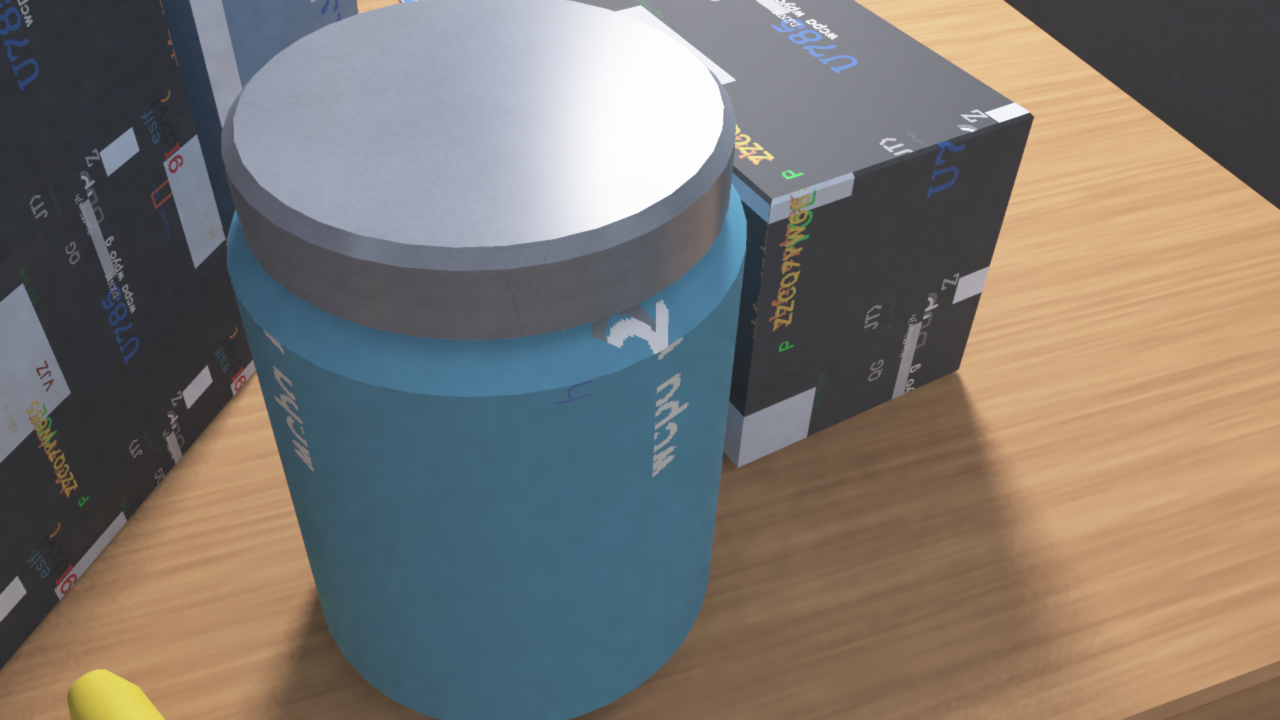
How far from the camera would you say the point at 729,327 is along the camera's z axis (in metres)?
0.171

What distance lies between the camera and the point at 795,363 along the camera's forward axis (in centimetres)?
24.2

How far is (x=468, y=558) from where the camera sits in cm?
16.9

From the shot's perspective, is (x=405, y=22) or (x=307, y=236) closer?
(x=307, y=236)

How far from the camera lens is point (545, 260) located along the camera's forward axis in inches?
5.41

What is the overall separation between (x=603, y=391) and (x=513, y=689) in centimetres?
6.9

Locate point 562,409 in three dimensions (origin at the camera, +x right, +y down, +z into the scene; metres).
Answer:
(-0.010, 0.007, 0.150)

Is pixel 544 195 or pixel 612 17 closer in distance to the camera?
pixel 544 195

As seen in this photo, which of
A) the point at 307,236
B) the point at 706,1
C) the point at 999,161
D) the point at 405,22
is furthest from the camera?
the point at 706,1

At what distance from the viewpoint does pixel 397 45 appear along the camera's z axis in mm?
172

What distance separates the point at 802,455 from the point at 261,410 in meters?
0.126

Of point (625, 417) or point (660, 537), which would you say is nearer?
point (625, 417)

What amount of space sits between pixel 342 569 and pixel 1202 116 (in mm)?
447

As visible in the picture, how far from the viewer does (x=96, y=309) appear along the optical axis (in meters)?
0.216

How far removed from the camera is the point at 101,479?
0.229 meters

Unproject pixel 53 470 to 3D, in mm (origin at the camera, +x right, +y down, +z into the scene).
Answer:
(-110, 21, 215)

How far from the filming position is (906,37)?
10.04 inches

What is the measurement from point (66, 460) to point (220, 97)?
0.287ft

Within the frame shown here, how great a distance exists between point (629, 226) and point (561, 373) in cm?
2.1

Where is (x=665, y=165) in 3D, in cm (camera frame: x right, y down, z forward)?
(0.3, -2.6, 15.0)

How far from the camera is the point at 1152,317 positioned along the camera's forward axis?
0.982 ft

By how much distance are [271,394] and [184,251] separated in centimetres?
8.6

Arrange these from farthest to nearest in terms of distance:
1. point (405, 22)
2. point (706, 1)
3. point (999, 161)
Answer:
point (706, 1), point (999, 161), point (405, 22)
